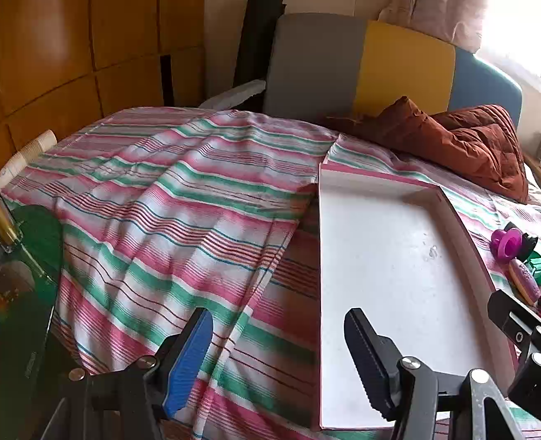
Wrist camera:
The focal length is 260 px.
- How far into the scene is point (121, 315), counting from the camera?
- It's about 179 millimeters away.
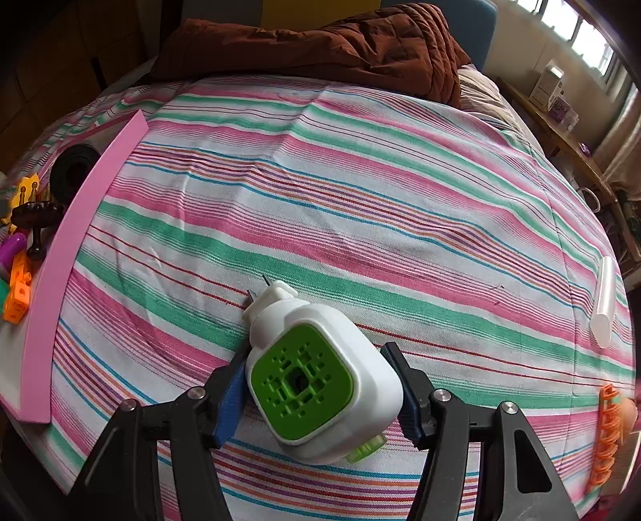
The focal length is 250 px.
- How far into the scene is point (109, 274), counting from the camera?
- It's about 120 millimeters away.
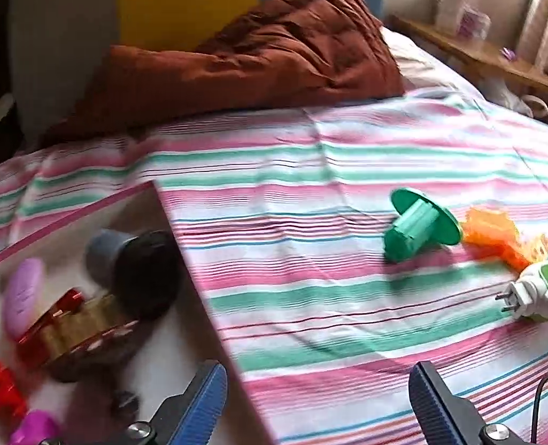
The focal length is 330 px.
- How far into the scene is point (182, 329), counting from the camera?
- It's about 198 millimeters away.
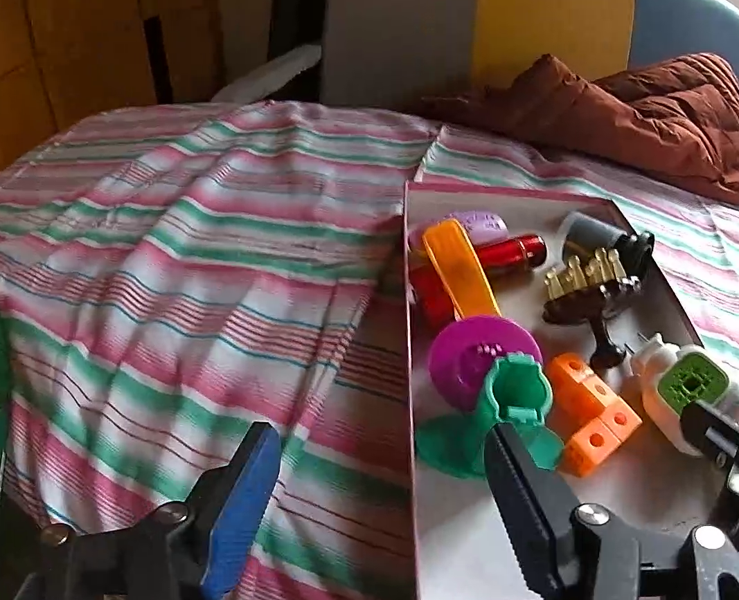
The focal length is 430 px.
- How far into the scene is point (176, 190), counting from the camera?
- It's about 392 millimeters away.
